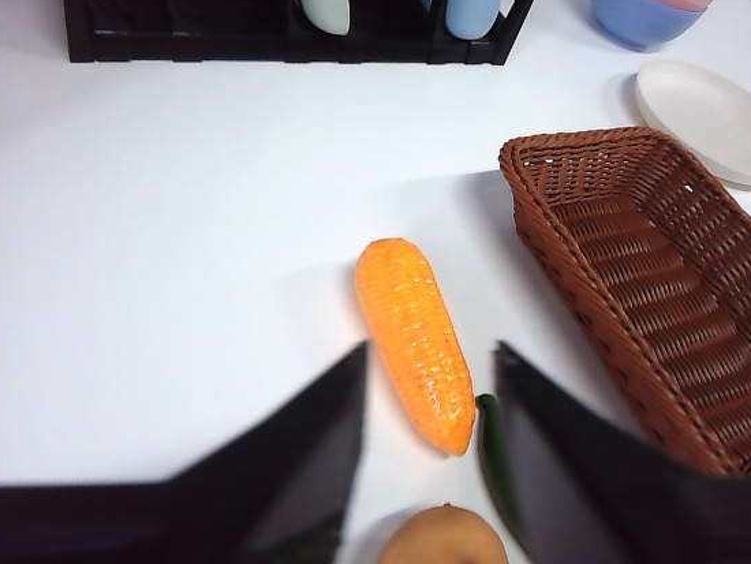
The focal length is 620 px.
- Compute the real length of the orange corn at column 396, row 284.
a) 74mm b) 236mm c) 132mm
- c
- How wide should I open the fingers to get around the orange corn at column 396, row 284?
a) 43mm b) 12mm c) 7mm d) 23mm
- a
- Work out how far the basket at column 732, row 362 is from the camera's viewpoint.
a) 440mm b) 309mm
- a
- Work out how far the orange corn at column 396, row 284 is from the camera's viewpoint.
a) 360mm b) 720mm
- a
